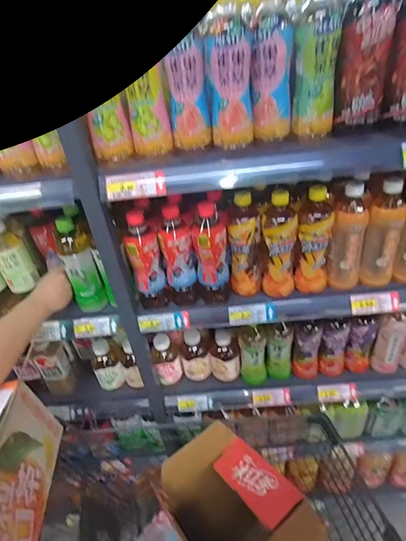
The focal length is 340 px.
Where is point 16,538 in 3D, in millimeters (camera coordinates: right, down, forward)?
(-257, 369, 469)

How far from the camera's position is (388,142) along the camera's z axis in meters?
0.517

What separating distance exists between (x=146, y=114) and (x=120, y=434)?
2.981ft

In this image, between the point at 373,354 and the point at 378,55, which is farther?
the point at 373,354

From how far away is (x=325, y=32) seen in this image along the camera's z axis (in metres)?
0.465

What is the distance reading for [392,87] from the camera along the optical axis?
50.2 centimetres

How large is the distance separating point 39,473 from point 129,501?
0.603 metres

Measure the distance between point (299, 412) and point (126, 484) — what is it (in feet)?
1.977

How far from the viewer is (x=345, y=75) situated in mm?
505

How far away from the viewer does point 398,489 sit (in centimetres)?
121.6

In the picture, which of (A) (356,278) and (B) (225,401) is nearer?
(A) (356,278)

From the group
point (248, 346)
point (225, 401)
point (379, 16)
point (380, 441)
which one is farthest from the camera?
point (380, 441)

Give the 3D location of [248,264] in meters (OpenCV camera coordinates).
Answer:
(0.091, -0.012, 0.676)

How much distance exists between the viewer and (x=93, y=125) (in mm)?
530

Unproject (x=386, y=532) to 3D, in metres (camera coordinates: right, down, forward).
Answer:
(0.386, 0.551, 0.714)

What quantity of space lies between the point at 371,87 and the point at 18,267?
69.2cm

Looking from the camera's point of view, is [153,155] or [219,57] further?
[153,155]

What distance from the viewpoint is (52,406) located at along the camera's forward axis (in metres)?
0.878

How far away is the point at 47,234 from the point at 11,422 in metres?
0.362

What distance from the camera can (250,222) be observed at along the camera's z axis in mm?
619

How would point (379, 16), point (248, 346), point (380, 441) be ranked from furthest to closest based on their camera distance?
point (380, 441) → point (248, 346) → point (379, 16)

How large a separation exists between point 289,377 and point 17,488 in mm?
617

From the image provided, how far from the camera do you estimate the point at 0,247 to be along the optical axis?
2.155 feet
